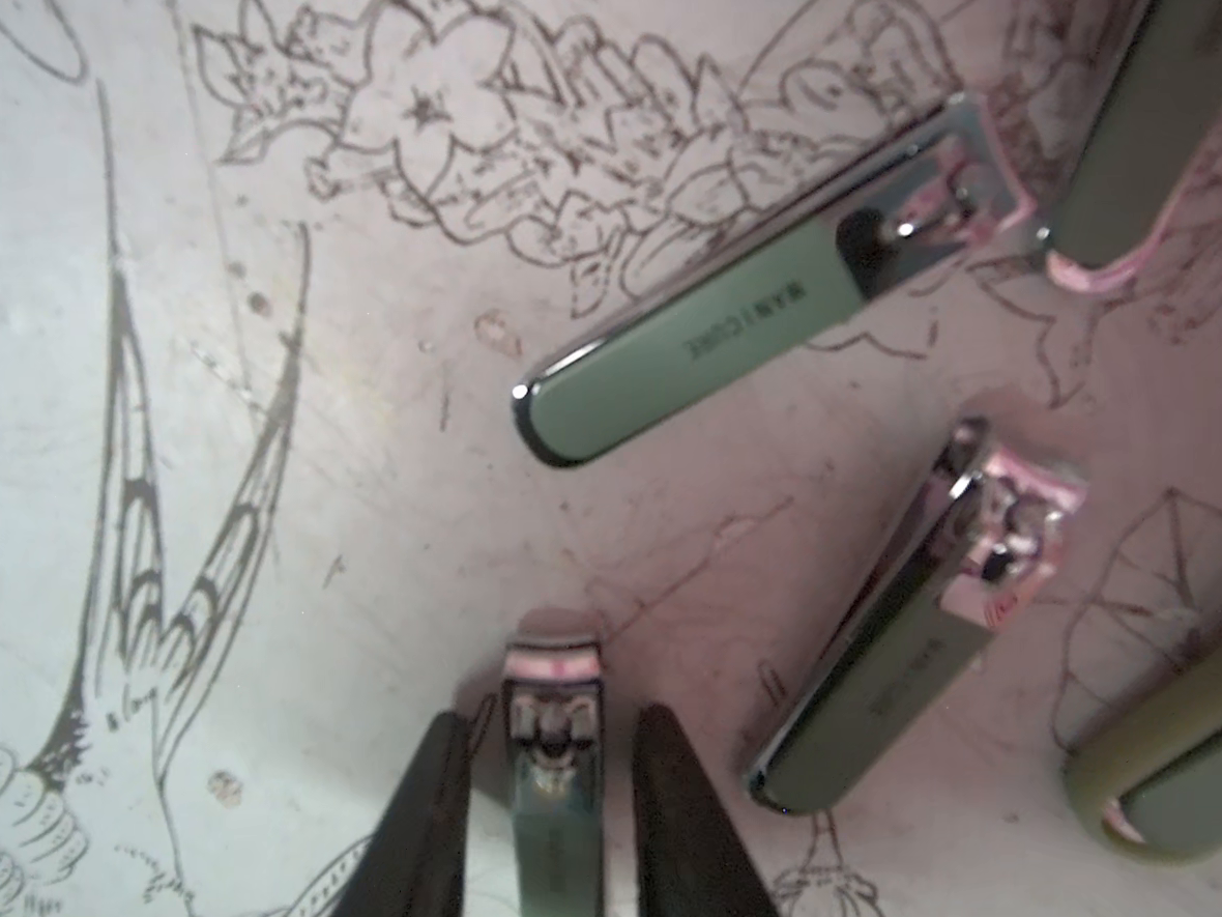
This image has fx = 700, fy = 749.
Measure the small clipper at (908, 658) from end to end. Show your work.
Real span ≈ 5.2 cm
Edges: (817, 810), (1029, 458)
Apparent span = √((1029 − 817)² + (810 − 458)²) = 411 px
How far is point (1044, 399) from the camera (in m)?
0.082
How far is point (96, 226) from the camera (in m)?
0.081
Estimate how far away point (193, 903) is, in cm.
10.7
